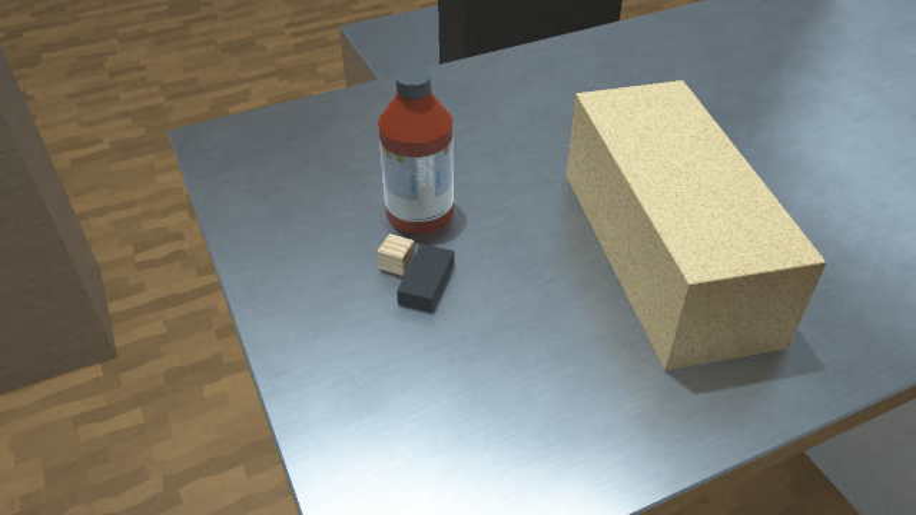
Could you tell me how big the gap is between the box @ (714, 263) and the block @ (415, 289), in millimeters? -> 138
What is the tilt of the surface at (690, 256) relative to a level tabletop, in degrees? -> 0
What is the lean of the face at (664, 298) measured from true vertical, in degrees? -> 0
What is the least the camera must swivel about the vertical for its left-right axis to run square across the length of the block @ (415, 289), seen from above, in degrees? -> 18
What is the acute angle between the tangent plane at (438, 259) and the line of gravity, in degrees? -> 89
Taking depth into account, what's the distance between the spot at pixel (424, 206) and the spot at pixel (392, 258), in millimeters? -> 62
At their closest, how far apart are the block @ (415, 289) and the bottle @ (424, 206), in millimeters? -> 32
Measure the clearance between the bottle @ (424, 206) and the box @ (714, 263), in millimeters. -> 123
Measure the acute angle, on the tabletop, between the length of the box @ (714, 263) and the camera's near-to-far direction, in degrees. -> 12
